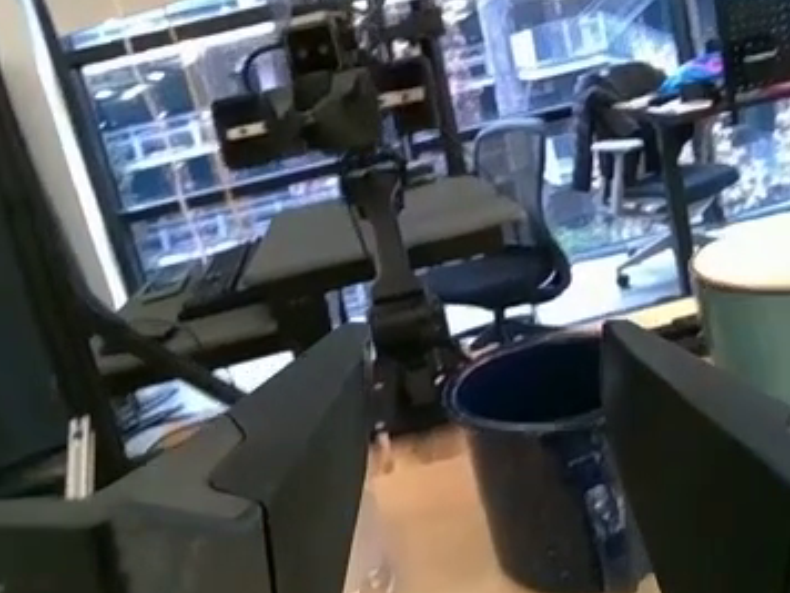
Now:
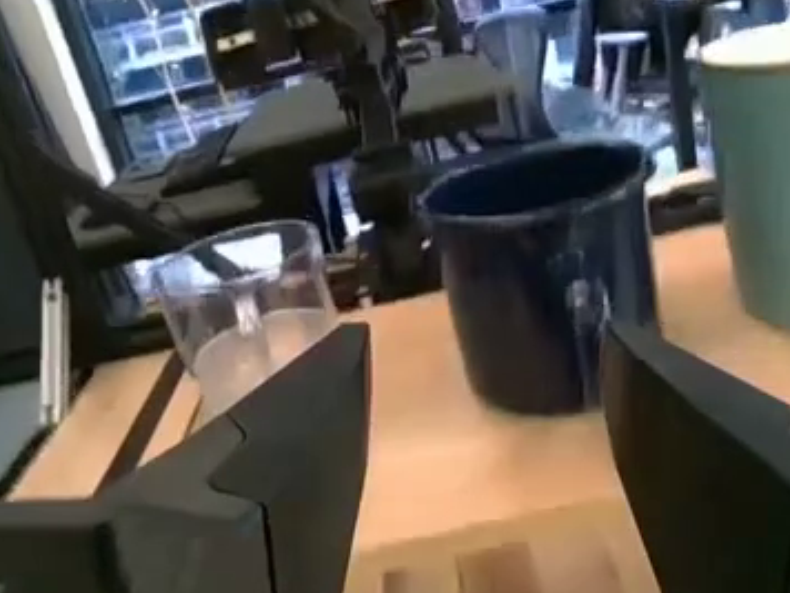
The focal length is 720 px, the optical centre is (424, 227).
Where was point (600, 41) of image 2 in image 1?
[597, 149]
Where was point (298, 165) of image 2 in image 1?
[312, 292]
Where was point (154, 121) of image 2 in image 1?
[157, 219]
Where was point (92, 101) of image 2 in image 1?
[101, 204]
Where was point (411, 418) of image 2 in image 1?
out of view
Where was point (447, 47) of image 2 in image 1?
[450, 161]
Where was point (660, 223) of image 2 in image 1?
hidden
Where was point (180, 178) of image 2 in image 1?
[197, 302]
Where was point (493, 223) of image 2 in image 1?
[520, 429]
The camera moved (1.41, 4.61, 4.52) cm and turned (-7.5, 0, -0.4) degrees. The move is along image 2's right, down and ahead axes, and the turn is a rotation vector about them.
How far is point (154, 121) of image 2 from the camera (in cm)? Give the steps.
Same point in image 1: (157, 219)
Lens distortion: small
Without the rotation = (157, 219) rotated by (7.5, 0, 0.4) degrees = (155, 122)
Parallax in x = 155 - 154 = 1 px, too small to triangulate
Estimated depth ≈ 363.9 cm
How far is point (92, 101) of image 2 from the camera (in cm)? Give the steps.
Same point in image 1: (101, 204)
Lens distortion: small
Without the rotation = (101, 204) rotated by (7.5, 0, 0.4) degrees = (97, 106)
Parallax in x = 97 - 92 = 5 px, too small to triangulate
Estimated depth ≈ 355.2 cm
